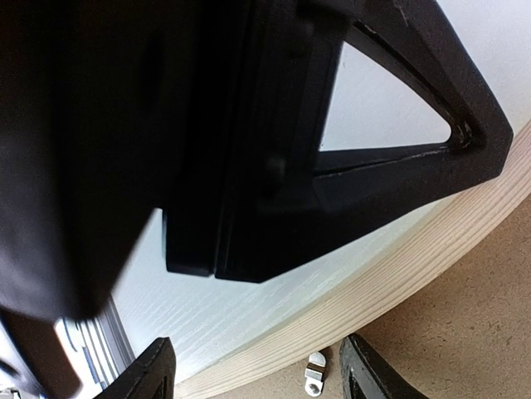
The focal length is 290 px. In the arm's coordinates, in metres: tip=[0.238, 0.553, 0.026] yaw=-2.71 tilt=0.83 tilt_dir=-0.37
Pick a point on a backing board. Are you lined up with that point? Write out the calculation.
Backing board: at (473, 333)
Spot straight below the gripper: (300, 322)
Offset right in the picture ≈ 0.072 m
Offset up in the picture ≈ 0.002 m
Picture right, in the arm's axes = (cos(yaw), sin(yaw)) = (cos(-2.71), sin(-2.71)) = (-0.908, -0.418)
Picture up, in the arm's axes = (-sin(yaw), cos(yaw)) = (0.418, -0.908)
Move = offset right * picture right + offset up * picture up = 0.072 * (-0.908, -0.418) + 0.002 * (0.418, -0.908) = (-0.065, -0.032) m
New position = tip + move = (0.238, 0.553) + (-0.065, -0.032) = (0.173, 0.521) m
Distance to move = sqrt((-0.065)^2 + (-0.032)^2) = 0.072 m
Lined up (within 0.02 m)? 0.072 >= 0.02, so no
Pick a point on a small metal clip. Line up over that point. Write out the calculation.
Small metal clip: at (314, 376)
Spot straight below the gripper: (300, 322)
Offset right in the picture ≈ 0.008 m
Offset up in the picture ≈ -0.026 m
Picture right, in the arm's axes = (cos(yaw), sin(yaw)) = (cos(-2.71), sin(-2.71)) = (-0.908, -0.418)
Picture up, in the arm's axes = (-sin(yaw), cos(yaw)) = (0.418, -0.908)
Move = offset right * picture right + offset up * picture up = 0.008 * (-0.908, -0.418) + (-0.026) * (0.418, -0.908) = (-0.018, 0.020) m
New position = tip + move = (0.238, 0.553) + (-0.018, 0.020) = (0.220, 0.573) m
Distance to move = sqrt((-0.018)^2 + 0.020^2) = 0.027 m
Lined up already (within 0.02 m)? 0.027 >= 0.02, so no
